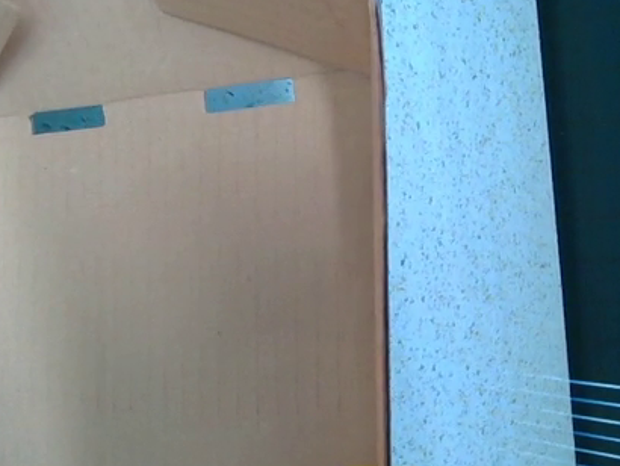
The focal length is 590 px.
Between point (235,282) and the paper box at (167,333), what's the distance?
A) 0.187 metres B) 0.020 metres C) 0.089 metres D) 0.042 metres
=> B) 0.020 metres
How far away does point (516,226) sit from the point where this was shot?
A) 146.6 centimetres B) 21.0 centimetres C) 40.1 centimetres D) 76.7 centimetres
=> C) 40.1 centimetres
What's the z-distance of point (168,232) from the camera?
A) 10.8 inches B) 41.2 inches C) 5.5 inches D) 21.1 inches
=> C) 5.5 inches
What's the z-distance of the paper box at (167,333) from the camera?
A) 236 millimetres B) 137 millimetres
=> B) 137 millimetres
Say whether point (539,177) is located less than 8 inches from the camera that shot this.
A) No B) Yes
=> A) No
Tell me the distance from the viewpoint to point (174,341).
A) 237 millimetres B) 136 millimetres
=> B) 136 millimetres
